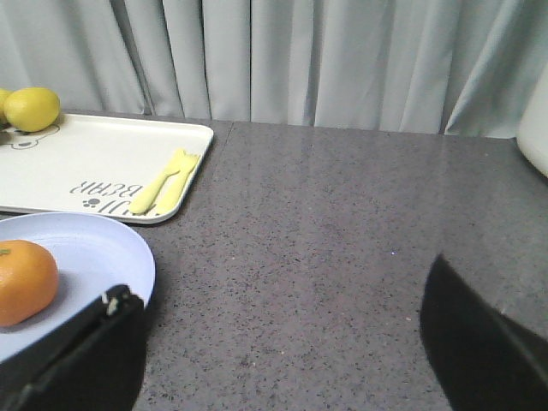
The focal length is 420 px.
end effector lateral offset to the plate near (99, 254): left 179 mm
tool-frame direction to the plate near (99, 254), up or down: down
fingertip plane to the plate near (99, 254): 283 mm
